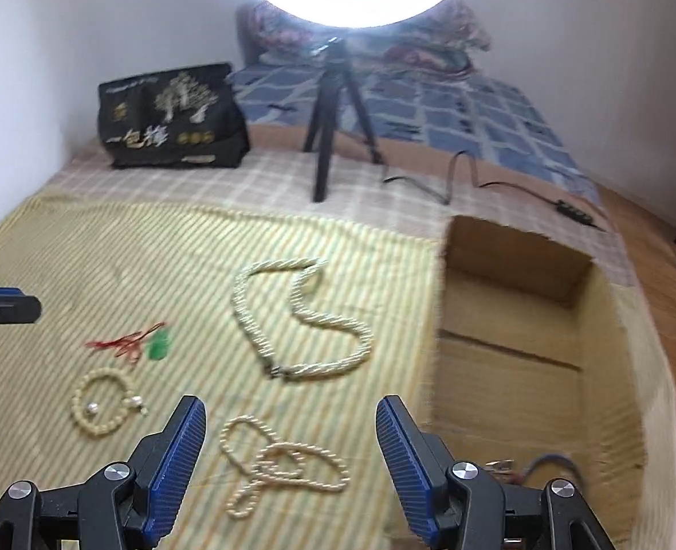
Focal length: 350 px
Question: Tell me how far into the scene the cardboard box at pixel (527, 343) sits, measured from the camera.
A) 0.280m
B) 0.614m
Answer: A

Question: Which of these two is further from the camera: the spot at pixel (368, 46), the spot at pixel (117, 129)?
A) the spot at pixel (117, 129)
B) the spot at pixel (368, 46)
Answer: B

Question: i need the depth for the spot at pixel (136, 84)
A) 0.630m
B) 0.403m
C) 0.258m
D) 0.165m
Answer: B

